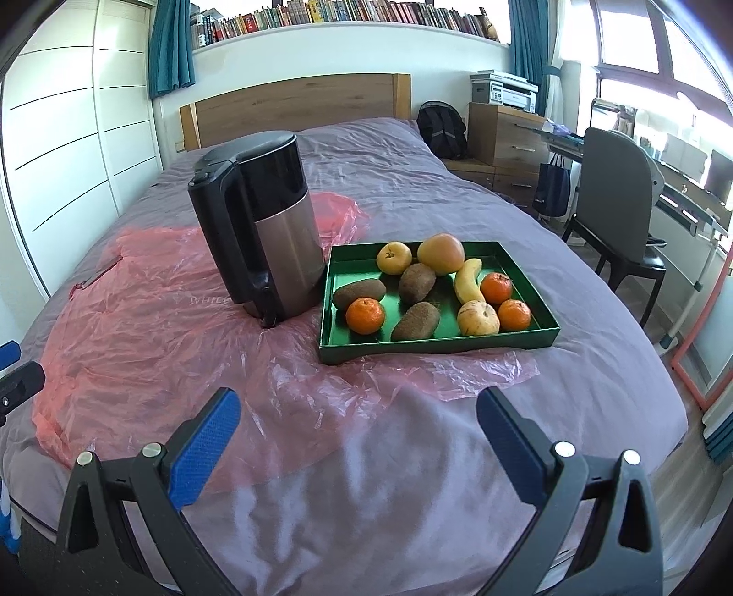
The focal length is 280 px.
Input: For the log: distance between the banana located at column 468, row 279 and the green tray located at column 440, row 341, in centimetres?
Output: about 12.1cm
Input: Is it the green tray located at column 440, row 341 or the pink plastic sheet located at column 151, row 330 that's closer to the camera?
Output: the green tray
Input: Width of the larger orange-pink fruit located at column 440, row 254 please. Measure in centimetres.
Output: about 6.6cm
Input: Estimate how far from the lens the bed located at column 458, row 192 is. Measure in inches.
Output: about 30.0in
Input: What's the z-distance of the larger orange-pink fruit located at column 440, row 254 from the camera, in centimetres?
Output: about 38.8cm
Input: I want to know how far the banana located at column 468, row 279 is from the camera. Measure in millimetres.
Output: about 361mm
